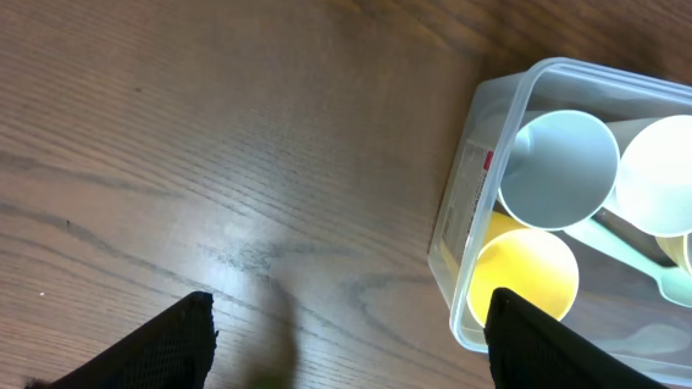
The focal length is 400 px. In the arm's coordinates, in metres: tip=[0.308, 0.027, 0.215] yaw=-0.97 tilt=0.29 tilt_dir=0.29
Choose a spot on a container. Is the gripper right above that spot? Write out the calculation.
Container: at (669, 339)
Spot straight below the gripper: (316, 160)
Error right in the image ≈ 0.342 m
Error up in the image ≈ -0.179 m
Image right, in the arm's axes = (cos(yaw), sin(yaw)) = (cos(-0.97), sin(-0.97)) = (0.565, -0.825)
Image up, in the arm's axes = (-sin(yaw), cos(yaw)) = (0.825, 0.565)
Move = error right * image right + error up * image up = 0.342 * (0.565, -0.825) + (-0.179) * (0.825, 0.565) = (0.046, -0.383) m
Target = tip + move = (0.308, 0.027) + (0.046, -0.383) = (0.354, -0.356) m
Distance to move = sqrt(0.046^2 + (-0.383)^2) = 0.386 m
Lined up (within 0.02 m)? 0.386 >= 0.02, so no
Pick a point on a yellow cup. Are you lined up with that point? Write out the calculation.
Yellow cup: at (527, 265)
Spot straight below the gripper: (316, 160)
Error right in the image ≈ 0.148 m
Error up in the image ≈ -0.067 m
Image right, in the arm's axes = (cos(yaw), sin(yaw)) = (cos(-0.97), sin(-0.97)) = (0.565, -0.825)
Image up, in the arm's axes = (-sin(yaw), cos(yaw)) = (0.825, 0.565)
Move = error right * image right + error up * image up = 0.148 * (0.565, -0.825) + (-0.067) * (0.825, 0.565) = (0.028, -0.160) m
Target = tip + move = (0.308, 0.027) + (0.028, -0.160) = (0.336, -0.133) m
Distance to move = sqrt(0.028^2 + (-0.160)^2) = 0.162 m
Lined up (within 0.02 m)? 0.162 >= 0.02, so no
